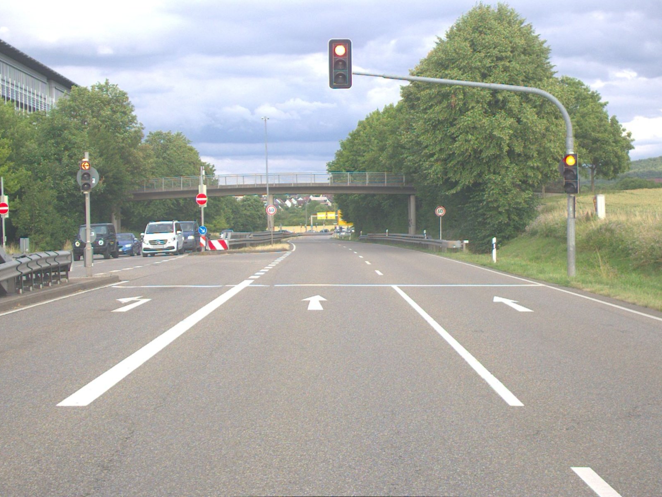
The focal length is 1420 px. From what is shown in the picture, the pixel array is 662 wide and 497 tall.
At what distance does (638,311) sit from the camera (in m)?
24.4

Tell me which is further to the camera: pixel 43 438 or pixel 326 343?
pixel 326 343

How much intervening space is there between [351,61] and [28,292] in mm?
13819

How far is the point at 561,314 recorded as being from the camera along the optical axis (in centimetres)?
2333

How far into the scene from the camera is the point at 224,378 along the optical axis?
1366 cm

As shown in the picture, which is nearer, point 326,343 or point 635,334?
point 326,343

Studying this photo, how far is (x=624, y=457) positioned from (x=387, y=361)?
20.3 feet

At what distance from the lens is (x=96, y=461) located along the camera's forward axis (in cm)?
901

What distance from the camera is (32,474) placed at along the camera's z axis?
8505 millimetres

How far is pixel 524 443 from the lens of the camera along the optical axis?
981 cm

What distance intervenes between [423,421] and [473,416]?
0.44m

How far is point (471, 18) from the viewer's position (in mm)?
78704

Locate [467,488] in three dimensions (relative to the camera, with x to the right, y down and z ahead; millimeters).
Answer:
(786, 1369, 8145)

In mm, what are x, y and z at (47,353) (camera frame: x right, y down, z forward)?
(-3284, 1202, 16433)

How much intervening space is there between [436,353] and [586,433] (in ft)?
20.1

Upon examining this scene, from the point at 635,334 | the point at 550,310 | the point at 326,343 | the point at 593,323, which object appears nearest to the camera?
the point at 326,343

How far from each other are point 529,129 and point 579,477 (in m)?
68.2

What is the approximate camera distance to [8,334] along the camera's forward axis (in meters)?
19.1

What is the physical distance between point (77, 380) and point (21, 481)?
523 centimetres

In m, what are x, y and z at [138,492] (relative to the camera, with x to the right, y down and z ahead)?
(-1.08, 1.36, 7.99)

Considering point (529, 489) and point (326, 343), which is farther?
point (326, 343)

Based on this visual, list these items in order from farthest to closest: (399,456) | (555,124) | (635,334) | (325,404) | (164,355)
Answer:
1. (555,124)
2. (635,334)
3. (164,355)
4. (325,404)
5. (399,456)

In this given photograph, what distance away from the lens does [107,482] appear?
830 cm
